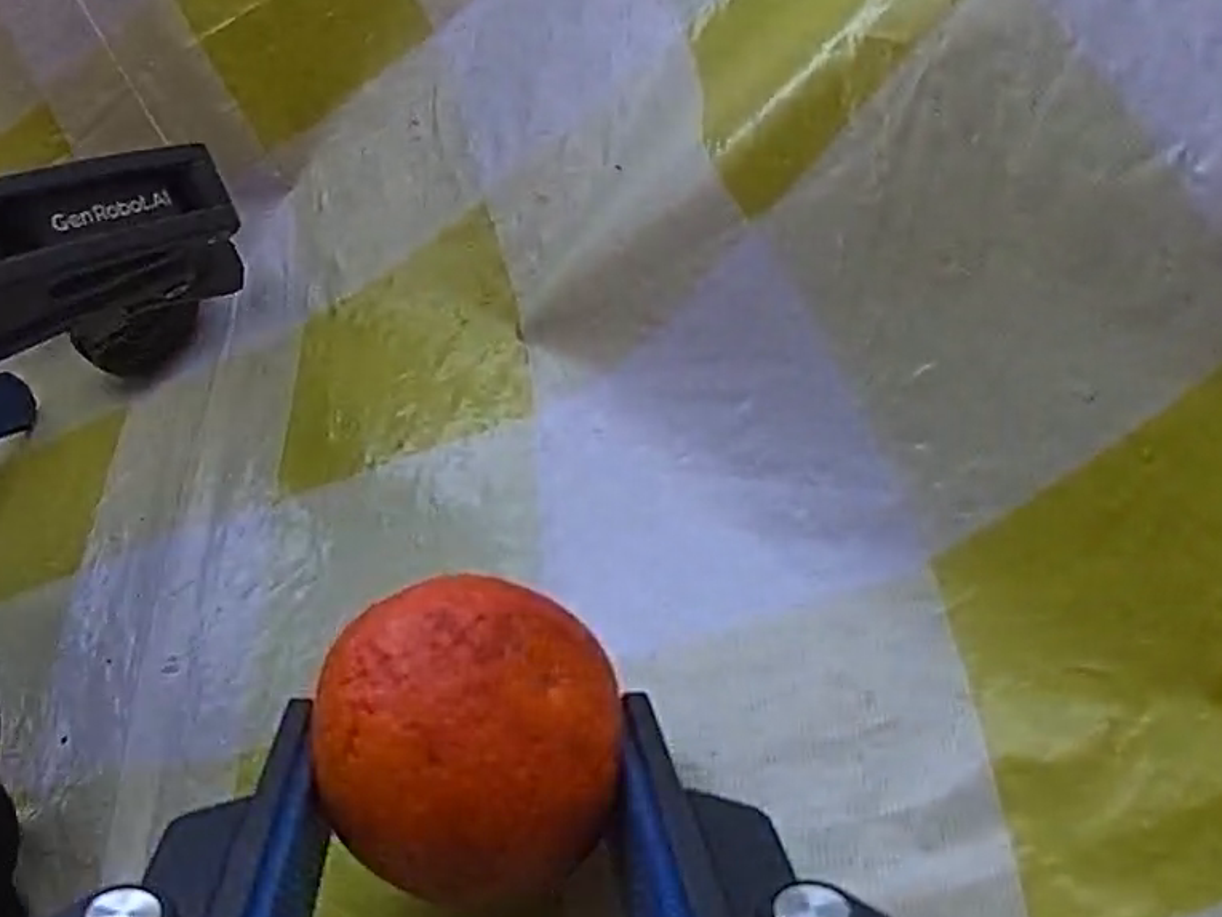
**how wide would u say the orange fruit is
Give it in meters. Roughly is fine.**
0.03 meters

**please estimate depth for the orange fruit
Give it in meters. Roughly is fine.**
0.10 meters

